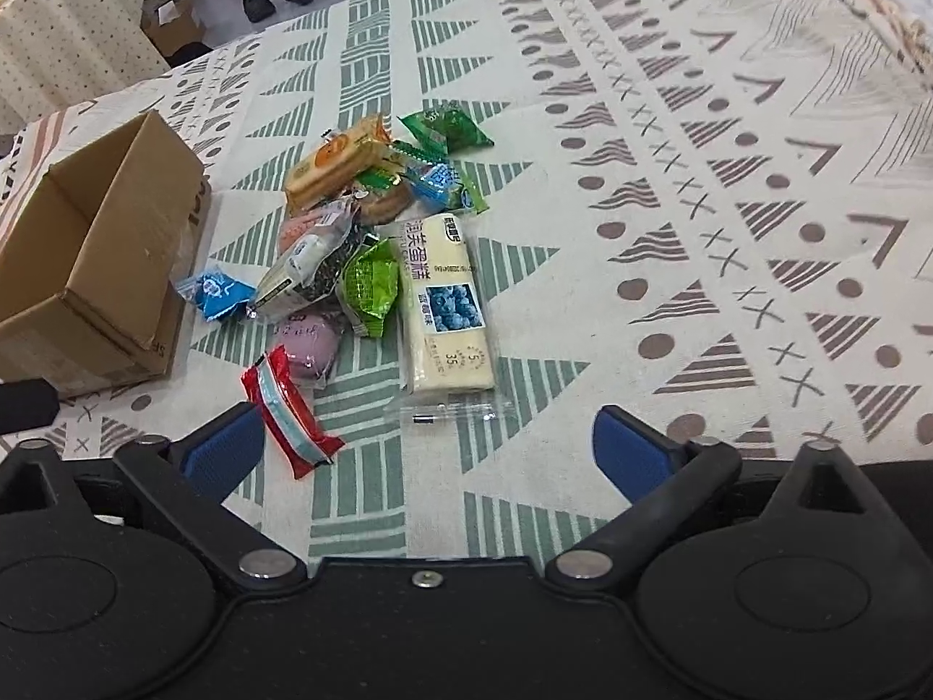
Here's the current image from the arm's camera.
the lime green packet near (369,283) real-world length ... 5.5 centimeters
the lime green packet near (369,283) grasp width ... 3.3 centimeters
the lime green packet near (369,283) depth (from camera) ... 29.2 centimeters
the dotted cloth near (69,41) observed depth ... 78.4 centimeters
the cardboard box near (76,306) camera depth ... 26.3 centimeters
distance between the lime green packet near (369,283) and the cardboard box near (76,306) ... 17.4 centimeters
